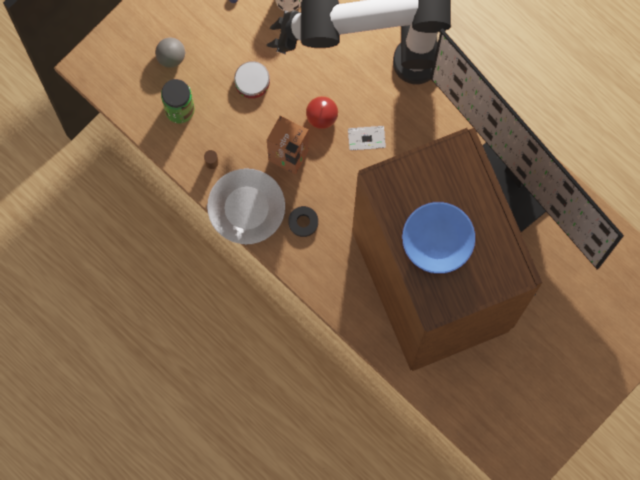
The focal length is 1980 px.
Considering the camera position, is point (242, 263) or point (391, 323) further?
point (242, 263)

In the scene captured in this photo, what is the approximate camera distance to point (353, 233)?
4.652 metres

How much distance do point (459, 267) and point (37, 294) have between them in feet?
6.031

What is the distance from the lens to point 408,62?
180.89 inches

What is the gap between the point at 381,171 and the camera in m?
4.093

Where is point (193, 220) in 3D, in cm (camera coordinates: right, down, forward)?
(-35.8, -5.5, 558.3)

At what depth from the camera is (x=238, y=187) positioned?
15.374 feet

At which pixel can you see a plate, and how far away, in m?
(438, 237), 4.061 m

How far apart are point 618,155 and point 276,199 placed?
1358 millimetres

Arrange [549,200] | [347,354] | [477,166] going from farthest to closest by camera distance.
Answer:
[347,354]
[549,200]
[477,166]

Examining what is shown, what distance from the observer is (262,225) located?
4666 mm

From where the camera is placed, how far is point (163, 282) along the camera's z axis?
554.7 cm

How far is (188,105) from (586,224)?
0.971 meters

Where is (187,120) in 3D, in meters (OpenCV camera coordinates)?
(-0.316, -0.285, 4.711)

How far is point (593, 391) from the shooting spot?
180.97 inches

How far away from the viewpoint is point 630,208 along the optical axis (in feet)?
18.358

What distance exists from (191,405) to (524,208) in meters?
1.280
